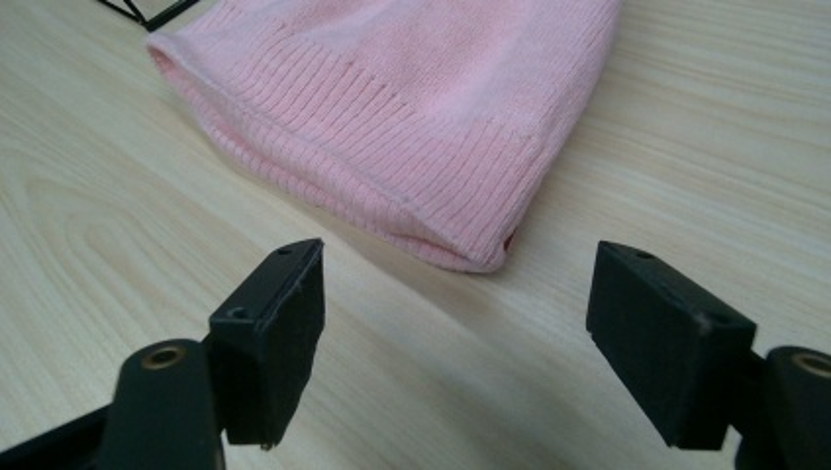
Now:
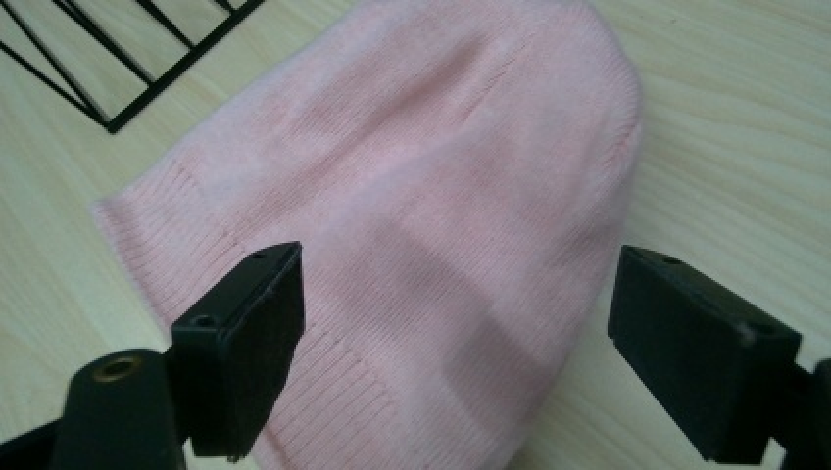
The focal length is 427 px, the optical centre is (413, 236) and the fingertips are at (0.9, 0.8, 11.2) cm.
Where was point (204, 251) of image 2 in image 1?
[263, 41]
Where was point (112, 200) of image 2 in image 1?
[165, 34]
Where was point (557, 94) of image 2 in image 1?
out of view
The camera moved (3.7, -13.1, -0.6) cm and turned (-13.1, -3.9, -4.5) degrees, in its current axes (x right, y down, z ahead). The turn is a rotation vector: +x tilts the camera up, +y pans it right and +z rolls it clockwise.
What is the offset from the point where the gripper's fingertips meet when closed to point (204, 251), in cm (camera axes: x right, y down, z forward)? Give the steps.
Match in image 1: (263, 41)
Lens distortion: small
Without the rotation = (263, 41) rotated by (13.1, 3.9, 4.5) degrees = (297, -99)
Parallax in y = -99 − 251 = -350 px
Pixels from centre = -99 − 236 = -335 px
Depth = (focal length × move down − pixels from centre × move ahead) / parallax = (427 × (-13.1) − (-335) × (-0.6)) / (-350) = (-5593.7 − 201) / (-350) = -5794.7 / (-350) = 16.6 cm
Right of the camera = (x − centre x) × depth / focal length = (204 − 413) × 16.6 / 427 = -8.1 cm
Down from the camera = (y − centre y) × depth / focal length = (251 − 236) × 16.6 / 427 = 0.6 cm
From the fingertips = (right, down, depth) − fingertips = (-8.1, 0.6, 16.6) − (0.9, 0.8, 11.2) = (-9.0, -0.2, 5.4) cm
Would closing now pinch that exact spot? no
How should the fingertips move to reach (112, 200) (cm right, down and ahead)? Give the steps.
Match in image 1: (165, 34)
Lens distortion: small
Without the rotation = (165, 34) rotated by (13.1, 3.9, 4.5) degrees = (190, -113)
Parallax in y = -113 − 200 = -313 px
Pixels from centre = -113 − 236 = -349 px
Depth = (focal length × move down − pixels from centre × move ahead) / parallax = (427 × (-13.1) − (-349) × (-0.6)) / (-313) = (-5593.7 − 209.4) / (-313) = -5803.1 / (-313) = 18.5 cm
Right of the camera ≈ -13.2 cm
Down from the camera ≈ -1.6 cm
From the fingertips = (right, down, depth) − fingertips = (-13.2, -1.6, 18.5) − (0.9, 0.8, 11.2) = (-14.1, -2.4, 7.3) cm
Would closing now pinch that exact spot? no
